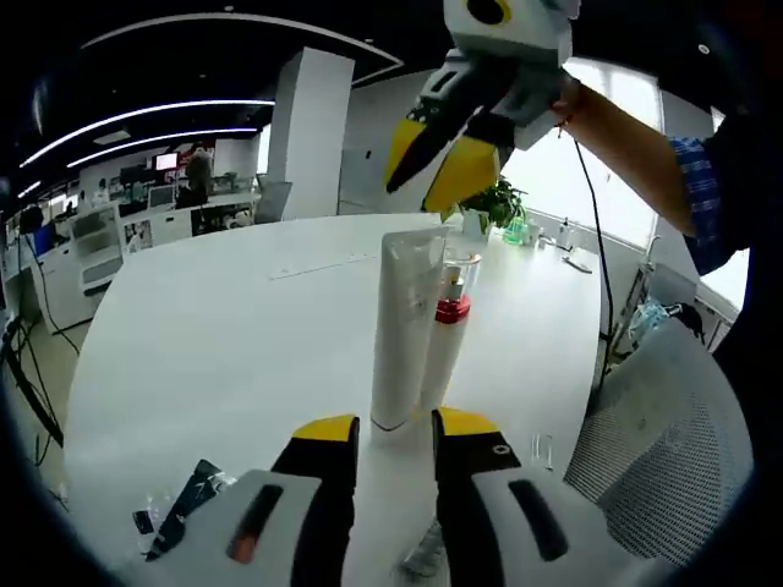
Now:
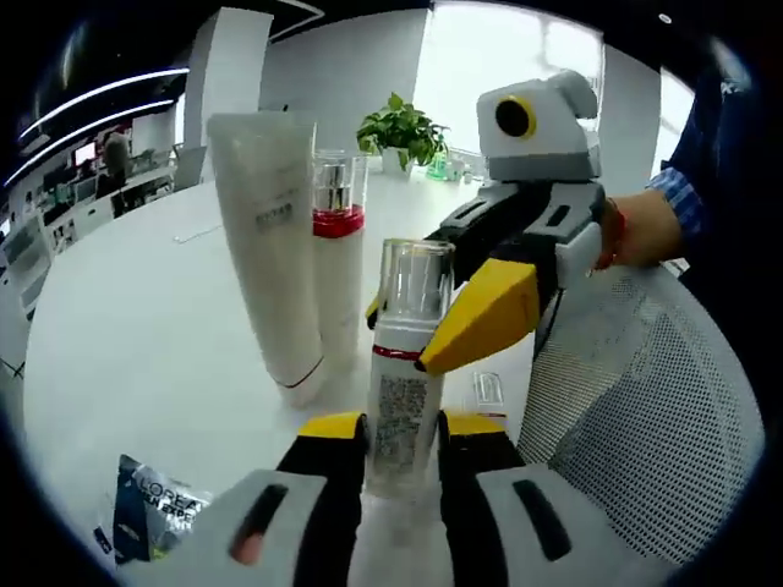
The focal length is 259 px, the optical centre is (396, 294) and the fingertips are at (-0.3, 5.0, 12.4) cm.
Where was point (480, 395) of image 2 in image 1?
[534, 451]
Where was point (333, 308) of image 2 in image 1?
[437, 375]
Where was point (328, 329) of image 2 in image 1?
[428, 390]
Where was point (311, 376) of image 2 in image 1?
[404, 424]
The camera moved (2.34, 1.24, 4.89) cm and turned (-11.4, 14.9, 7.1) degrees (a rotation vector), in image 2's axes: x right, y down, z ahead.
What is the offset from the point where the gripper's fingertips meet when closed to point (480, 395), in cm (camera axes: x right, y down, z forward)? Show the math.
Same point in image 1: (534, 451)
Lens distortion: too large to triangulate
Estimated depth: about 20.3 cm
Right of the camera: about 7.3 cm
Down from the camera: about 8.8 cm
From the fingertips = (right, down, depth) - fingertips = (7.3, 8.8, 20.3) - (-0.3, 5.0, 12.4) = (7.6, 3.8, 7.9) cm
Between the fingers? no
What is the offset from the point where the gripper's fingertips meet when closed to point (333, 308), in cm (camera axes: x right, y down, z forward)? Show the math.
Same point in image 1: (437, 375)
Lens distortion: too large to triangulate
Estimated depth: about 16.9 cm
Right of the camera = (x - centre x) * depth / focal length = (333 - 396) * 16.9 / 259 = -4.1 cm
Down from the camera = (y - centre y) * depth / focal length = (308 - 294) * 16.9 / 259 = 0.9 cm
From the fingertips = (right, down, depth) - fingertips = (-4.1, 0.9, 16.9) - (-0.3, 5.0, 12.4) = (-3.8, -4.1, 4.5) cm
Between the fingers? no
